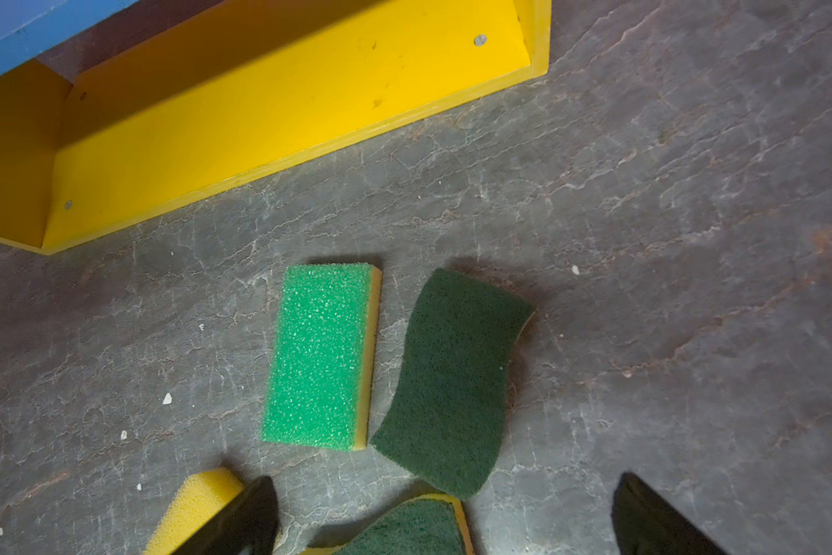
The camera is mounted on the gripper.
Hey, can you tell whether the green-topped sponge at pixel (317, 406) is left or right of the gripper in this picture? left
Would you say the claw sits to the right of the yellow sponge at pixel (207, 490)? yes
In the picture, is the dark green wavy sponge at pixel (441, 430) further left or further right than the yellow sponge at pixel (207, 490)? right
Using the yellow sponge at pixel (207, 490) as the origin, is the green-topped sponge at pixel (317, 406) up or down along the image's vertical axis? up
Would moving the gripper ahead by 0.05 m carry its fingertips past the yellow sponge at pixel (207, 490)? no
